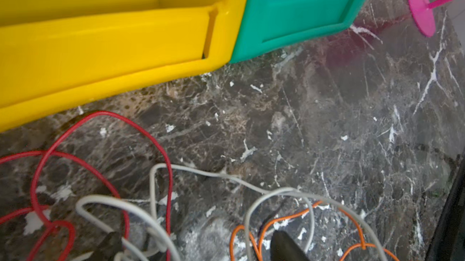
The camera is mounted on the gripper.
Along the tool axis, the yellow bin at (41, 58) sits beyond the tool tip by 0.6 centimeters.
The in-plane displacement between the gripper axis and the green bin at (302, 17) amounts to 6.1 centimeters to the right and 7.0 centimeters up.
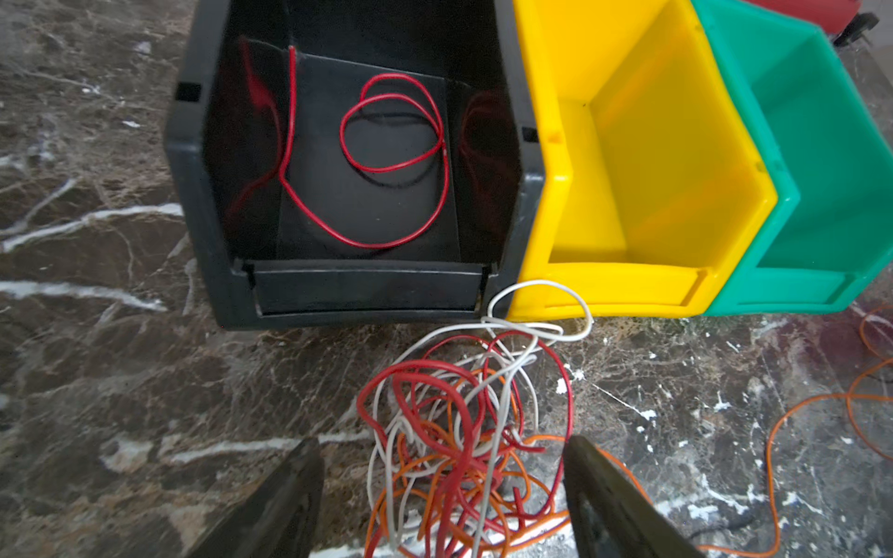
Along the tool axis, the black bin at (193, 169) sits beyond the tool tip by 3.2 centimeters.
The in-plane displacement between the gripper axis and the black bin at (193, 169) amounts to 7.2 centimeters to the left and 7.4 centimeters up.
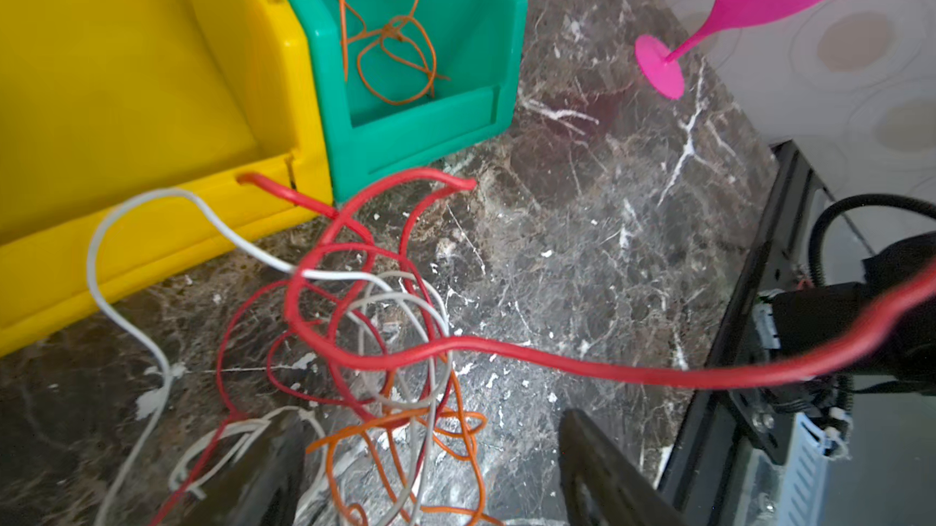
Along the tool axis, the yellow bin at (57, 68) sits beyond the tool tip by 10.5 centimeters.
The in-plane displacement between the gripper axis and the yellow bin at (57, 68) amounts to 16.0 centimeters to the left and 7.3 centimeters up.
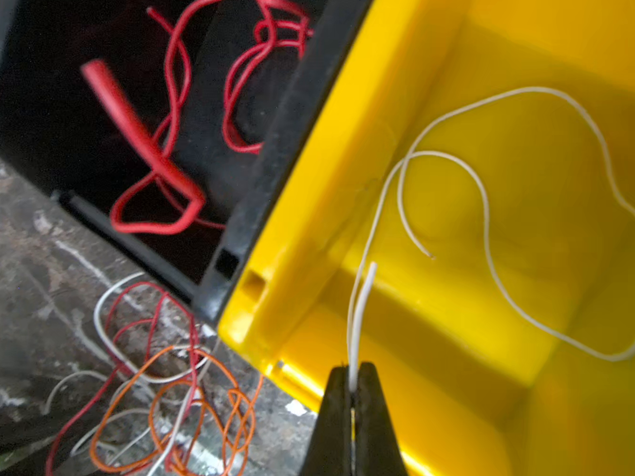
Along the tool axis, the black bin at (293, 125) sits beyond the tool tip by 1.8 centimeters.
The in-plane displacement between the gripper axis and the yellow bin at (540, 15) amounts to 6.6 centimeters to the right and 9.2 centimeters up.
